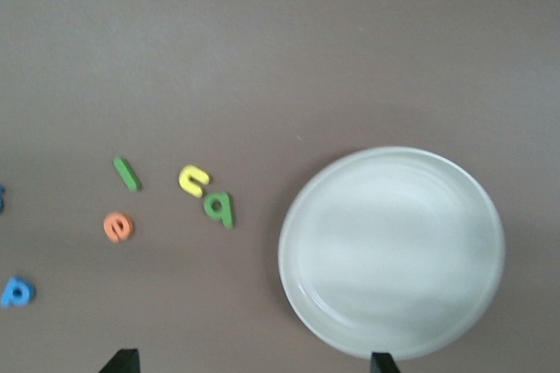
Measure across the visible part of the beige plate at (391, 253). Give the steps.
Actual span ≈ 20.2 cm
Opposite edges: (278, 253), (504, 253)
Span in pixels = 504 − 278 = 226 px
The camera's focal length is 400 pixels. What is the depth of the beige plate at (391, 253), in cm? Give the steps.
Depth = focal length × actual span ÷ span in pixels = 400 × 20.2 ÷ 226 = 35.8 cm
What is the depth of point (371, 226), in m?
0.368
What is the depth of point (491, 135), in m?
0.349
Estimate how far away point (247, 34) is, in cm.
33.9
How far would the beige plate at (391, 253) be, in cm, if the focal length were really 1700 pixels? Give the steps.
Depth = focal length × actual span ÷ span in pixels = 1700 × 20.2 ÷ 226 = 151.9 cm
